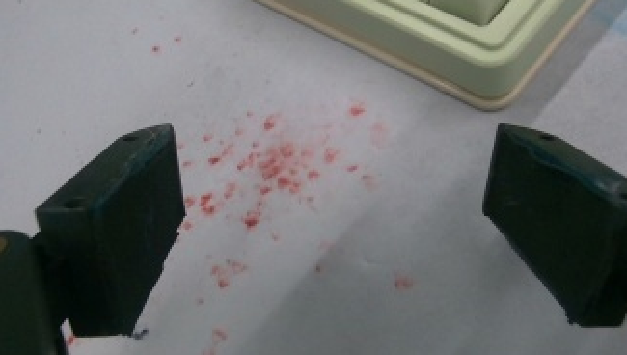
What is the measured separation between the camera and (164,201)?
9.5 cm

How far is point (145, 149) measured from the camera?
0.296 ft

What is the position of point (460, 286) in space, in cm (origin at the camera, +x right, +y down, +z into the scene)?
(3.7, 2.8, 10.7)

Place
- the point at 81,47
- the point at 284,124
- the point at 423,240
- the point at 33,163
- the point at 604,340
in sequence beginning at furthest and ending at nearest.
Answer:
the point at 81,47, the point at 33,163, the point at 284,124, the point at 423,240, the point at 604,340

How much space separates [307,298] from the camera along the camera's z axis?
0.12 meters

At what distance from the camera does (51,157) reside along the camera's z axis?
0.19 m

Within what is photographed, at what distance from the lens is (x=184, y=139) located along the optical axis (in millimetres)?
163

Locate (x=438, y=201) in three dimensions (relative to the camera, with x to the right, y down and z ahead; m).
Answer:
(0.035, 0.007, 0.117)

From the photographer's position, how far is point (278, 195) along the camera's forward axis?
137 millimetres

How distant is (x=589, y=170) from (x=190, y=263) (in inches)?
4.53

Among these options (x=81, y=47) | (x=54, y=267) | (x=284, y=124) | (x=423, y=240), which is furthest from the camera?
(x=81, y=47)

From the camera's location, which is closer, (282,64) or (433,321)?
(433,321)

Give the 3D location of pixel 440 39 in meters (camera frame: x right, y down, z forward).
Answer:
(0.034, -0.037, 0.113)

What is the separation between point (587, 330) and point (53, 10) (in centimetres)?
29.7

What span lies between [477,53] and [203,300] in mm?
108

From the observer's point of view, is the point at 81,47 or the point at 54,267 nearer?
the point at 54,267

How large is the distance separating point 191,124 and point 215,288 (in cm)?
6.7

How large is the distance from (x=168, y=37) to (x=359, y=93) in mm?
105

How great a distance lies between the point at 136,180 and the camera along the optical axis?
8.2 centimetres

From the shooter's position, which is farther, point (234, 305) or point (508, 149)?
point (234, 305)

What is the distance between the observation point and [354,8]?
12.9 centimetres

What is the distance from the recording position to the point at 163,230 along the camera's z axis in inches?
3.69

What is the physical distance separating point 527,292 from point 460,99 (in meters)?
0.06
